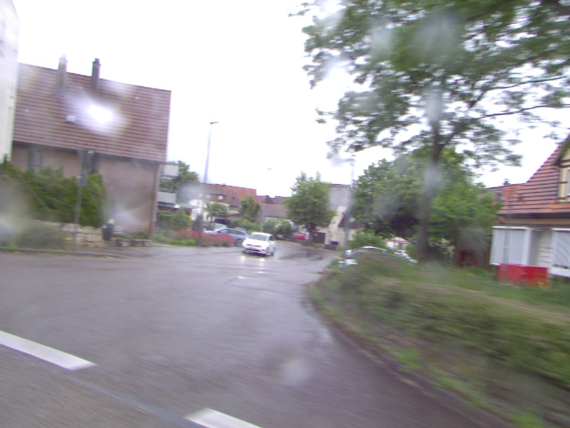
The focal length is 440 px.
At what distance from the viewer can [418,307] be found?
216 inches

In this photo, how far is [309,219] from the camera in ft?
215

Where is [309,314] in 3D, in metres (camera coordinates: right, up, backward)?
(0.50, -1.94, -8.75)

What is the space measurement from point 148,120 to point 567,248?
2685 cm

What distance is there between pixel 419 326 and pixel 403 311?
516mm

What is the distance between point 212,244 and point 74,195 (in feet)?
52.0

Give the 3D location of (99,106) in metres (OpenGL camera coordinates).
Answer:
(-12.70, 7.04, -31.07)

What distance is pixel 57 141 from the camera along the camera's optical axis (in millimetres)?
28328

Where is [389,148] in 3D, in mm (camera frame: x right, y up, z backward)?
(3365, 2026, -14241)

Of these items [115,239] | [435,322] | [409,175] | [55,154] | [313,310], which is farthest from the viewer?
[409,175]

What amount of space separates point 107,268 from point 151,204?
60.4 ft

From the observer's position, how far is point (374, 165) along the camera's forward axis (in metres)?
59.9

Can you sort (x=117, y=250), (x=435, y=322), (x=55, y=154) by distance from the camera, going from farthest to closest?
(x=55, y=154)
(x=117, y=250)
(x=435, y=322)

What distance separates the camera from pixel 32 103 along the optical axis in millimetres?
29676

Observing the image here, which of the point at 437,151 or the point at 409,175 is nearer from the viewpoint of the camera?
the point at 437,151

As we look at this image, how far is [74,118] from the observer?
30080mm

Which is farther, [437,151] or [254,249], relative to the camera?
[254,249]

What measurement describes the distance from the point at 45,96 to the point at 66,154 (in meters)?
4.94

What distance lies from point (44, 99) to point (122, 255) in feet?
59.4

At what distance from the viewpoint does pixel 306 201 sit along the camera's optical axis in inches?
2580

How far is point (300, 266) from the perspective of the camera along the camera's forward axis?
2604 cm

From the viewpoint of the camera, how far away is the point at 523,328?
4081 mm

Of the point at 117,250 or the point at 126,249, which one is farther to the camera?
the point at 126,249
